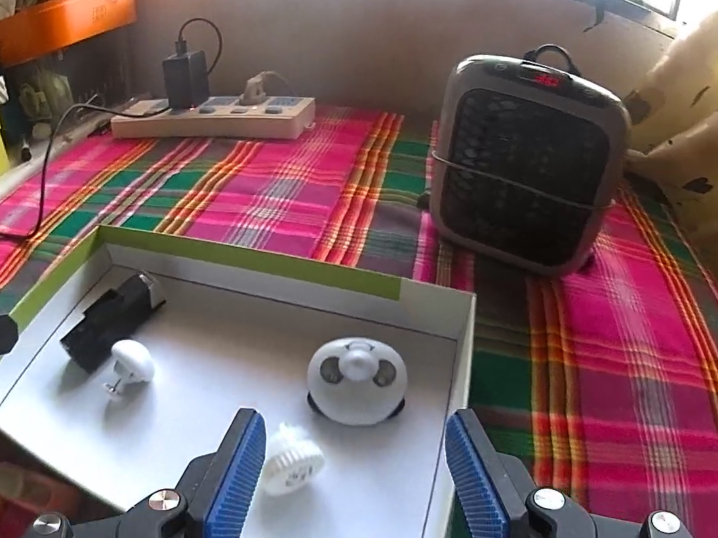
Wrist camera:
Q: Which one is more distant from the lens: the box located at [239, 328] or the white round gadget located at [356, 377]?
A: box
Q: Not the pixel distance, the real one: how far is the box located at [239, 328] from the white round gadget located at [356, 377]? Give it in centimetres.
A: 7.9
Q: How wide is the white round gadget located at [356, 377] from the gripper's point of view? Give it in centimetres.
A: 4.5
